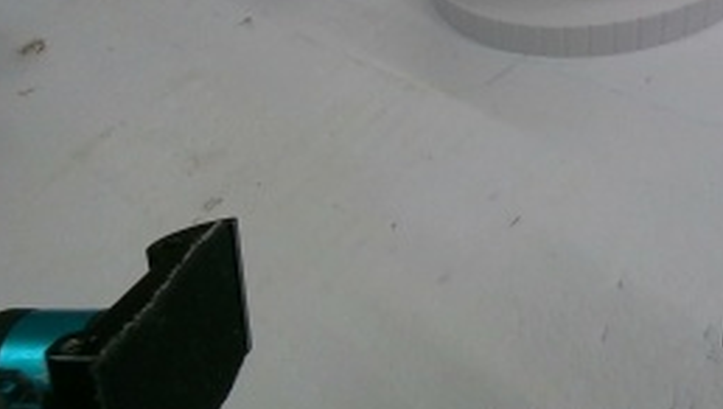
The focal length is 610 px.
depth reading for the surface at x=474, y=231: 0.21 meters
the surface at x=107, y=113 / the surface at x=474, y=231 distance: 0.22 meters
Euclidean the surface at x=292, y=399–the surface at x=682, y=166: 0.15 meters
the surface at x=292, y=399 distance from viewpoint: 0.19 meters
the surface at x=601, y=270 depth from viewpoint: 0.18 meters
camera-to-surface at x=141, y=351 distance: 0.07 meters
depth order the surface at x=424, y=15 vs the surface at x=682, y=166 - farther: the surface at x=424, y=15
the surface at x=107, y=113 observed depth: 0.34 meters
